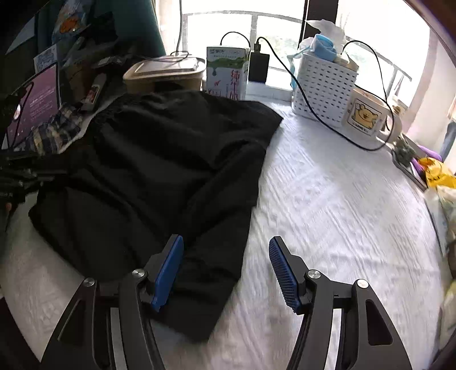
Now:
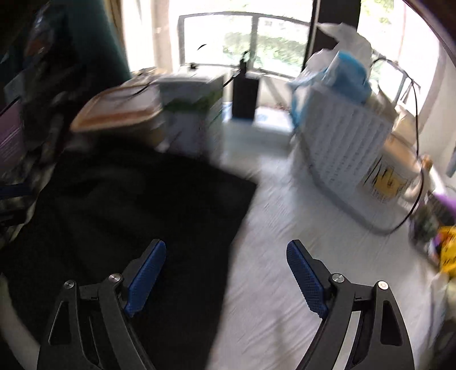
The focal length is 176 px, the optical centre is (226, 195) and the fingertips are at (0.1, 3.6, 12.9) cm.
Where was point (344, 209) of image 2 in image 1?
[334, 132]
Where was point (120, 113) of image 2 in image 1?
[169, 69]
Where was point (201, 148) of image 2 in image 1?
[234, 92]
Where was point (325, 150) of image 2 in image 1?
[314, 93]
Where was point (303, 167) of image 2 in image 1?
[301, 107]
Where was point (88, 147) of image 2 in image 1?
[137, 91]
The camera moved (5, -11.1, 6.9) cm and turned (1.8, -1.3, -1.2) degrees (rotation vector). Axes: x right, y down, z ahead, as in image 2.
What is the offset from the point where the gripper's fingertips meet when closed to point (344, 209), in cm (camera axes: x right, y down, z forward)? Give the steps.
Match in image 1: (334, 132)
Lens distortion: too large to triangulate
Depth ≈ 17.1 cm
Right of the camera ≈ 13.9 cm
Down from the camera ≈ 1.7 cm
Offset = (right, down, depth) - fingertips = (13.9, 1.7, 17.1) - (0.1, 3.6, 12.9) = (13.8, -1.9, 4.2) cm
Between the fingers? no
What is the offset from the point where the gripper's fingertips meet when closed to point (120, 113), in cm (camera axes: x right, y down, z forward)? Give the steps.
Match in image 1: (169, 69)
Lens distortion: too large to triangulate
Depth ≈ 18.6 cm
Right of the camera ≈ -14.3 cm
Down from the camera ≈ -11.0 cm
Offset = (right, down, depth) - fingertips = (-14.3, -11.0, 18.6) - (0.1, 3.6, 12.9) = (-14.4, -14.6, 5.7) cm
Between the fingers? no
